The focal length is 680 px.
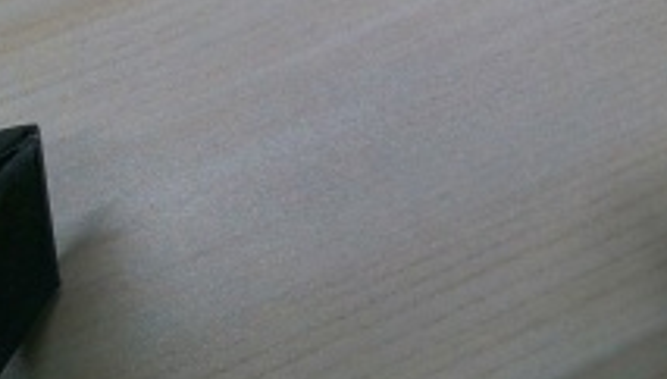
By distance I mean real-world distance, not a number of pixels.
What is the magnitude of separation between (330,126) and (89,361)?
0.165ft

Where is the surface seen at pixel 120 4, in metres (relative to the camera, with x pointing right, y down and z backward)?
(-0.038, -0.033, -0.118)

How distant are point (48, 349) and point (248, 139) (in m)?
0.042

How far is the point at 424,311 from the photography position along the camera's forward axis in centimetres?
10.2

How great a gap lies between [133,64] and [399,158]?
0.157 ft

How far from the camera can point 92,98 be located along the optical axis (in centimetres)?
11.2

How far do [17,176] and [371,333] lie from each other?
5.2cm

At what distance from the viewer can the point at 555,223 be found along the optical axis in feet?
0.349

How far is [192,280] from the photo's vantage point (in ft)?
0.336

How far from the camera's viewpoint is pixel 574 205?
4.22 inches

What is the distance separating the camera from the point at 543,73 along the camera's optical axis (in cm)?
11.5

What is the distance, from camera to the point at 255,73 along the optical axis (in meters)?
0.114

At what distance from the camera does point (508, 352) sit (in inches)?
3.94

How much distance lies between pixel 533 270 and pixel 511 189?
0.013 m

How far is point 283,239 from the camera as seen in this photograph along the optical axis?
0.105 m

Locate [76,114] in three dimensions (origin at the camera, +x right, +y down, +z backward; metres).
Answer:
(-0.042, -0.013, -0.111)

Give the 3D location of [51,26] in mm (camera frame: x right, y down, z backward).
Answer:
(-50, -29, -117)

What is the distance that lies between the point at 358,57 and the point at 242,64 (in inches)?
0.78
